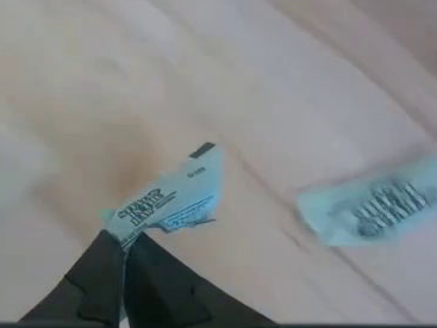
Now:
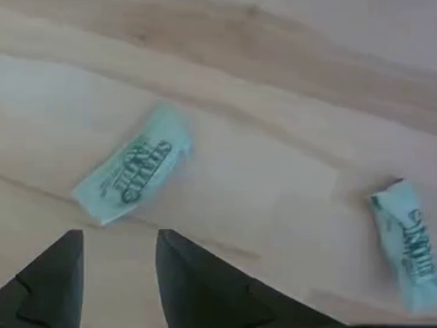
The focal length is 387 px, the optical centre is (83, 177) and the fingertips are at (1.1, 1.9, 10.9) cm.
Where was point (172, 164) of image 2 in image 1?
[429, 213]
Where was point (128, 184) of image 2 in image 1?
[372, 215]
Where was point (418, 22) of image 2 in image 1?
out of view
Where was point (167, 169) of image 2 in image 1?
[421, 217]
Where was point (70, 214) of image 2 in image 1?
[283, 217]
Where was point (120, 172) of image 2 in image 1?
[366, 200]
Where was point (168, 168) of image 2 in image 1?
[422, 217]
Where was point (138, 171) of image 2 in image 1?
[390, 207]
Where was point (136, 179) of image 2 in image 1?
[384, 214]
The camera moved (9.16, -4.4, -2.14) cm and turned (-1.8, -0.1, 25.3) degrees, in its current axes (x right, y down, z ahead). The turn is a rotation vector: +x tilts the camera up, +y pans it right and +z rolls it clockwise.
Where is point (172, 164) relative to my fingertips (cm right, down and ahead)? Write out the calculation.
Match in image 1: (429, 213)
Lens distortion: small
With the camera's turn undone = (429, 213) rotated by (1.8, 0.1, -25.3) degrees = (411, 49)
Parallax in x = 411 - 172 = 239 px
Pixels from centre = 411 - 83 = 328 px
Depth = (focal length * move right - pixels from centre * move ahead) / parallax = (387 * 9.16 - 328 * (-2.14)) / 239 = (3544.92 - (-701.92)) / 239 = 4246.84 / 239 = 17.8 cm
Right of the camera = (x - centre x) * depth / focal length = (172 - 83) * 17.8 / 387 = 4.1 cm
Down from the camera = (y - centre y) * depth / focal length = (164 - 177) * 17.8 / 387 = -0.6 cm
Offset = (right, down, depth) - fingertips = (4.1, -0.6, 17.8) - (1.1, 1.9, 10.9) = (3.0, -2.5, 6.9) cm
Between the fingers? no
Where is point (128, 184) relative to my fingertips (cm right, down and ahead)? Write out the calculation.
Match in image 1: (372, 215)
Lens distortion: small
With the camera's turn undone = (372, 215) rotated by (1.8, 0.1, -25.3) degrees = (360, 76)
Parallax in x = 360 - 128 = 232 px
Pixels from centre = 360 - 83 = 277 px
Depth = (focal length * move right - pixels from centre * move ahead) / parallax = (387 * 9.16 - 277 * (-2.14)) / 232 = (3544.92 - (-592.78)) / 232 = 4137.7 / 232 = 17.8 cm
Right of the camera = (x - centre x) * depth / focal length = (128 - 83) * 17.8 / 387 = 2.1 cm
Down from the camera = (y - centre y) * depth / focal length = (184 - 177) * 17.8 / 387 = 0.3 cm
Offset = (right, down, depth) - fingertips = (2.1, 0.3, 17.8) - (1.1, 1.9, 10.9) = (1.0, -1.6, 6.9) cm
Between the fingers? no
